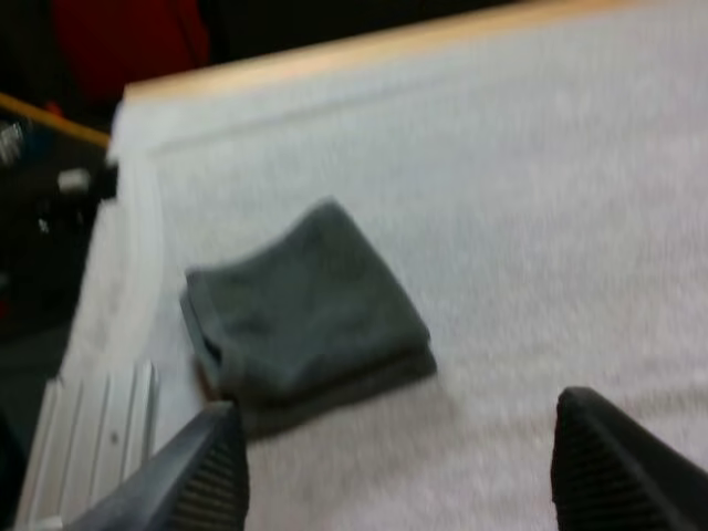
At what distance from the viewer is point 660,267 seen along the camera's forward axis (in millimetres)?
498

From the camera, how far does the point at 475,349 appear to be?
18.65 inches

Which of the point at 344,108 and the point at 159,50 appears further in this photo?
the point at 159,50

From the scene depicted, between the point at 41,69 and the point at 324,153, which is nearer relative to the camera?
the point at 324,153

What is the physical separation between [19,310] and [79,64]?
0.551 m

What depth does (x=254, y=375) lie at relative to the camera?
44.0 cm

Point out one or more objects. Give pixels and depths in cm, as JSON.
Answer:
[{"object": "towel", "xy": [304, 315], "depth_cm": 47.7}]

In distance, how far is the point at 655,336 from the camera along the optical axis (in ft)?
1.505

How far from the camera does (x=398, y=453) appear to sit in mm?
428

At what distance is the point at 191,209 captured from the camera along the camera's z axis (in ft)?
2.058

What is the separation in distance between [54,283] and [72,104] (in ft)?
1.667

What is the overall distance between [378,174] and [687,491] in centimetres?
56.3

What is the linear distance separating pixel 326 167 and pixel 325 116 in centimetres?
8.5

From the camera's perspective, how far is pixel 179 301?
505mm

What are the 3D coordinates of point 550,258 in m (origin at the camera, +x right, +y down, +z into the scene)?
(0.141, -0.015, 0.522)

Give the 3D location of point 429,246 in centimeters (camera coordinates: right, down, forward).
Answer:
(5.0, -2.6, 55.1)

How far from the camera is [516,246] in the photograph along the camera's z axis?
537 mm

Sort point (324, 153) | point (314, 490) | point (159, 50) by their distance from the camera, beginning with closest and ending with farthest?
1. point (314, 490)
2. point (324, 153)
3. point (159, 50)
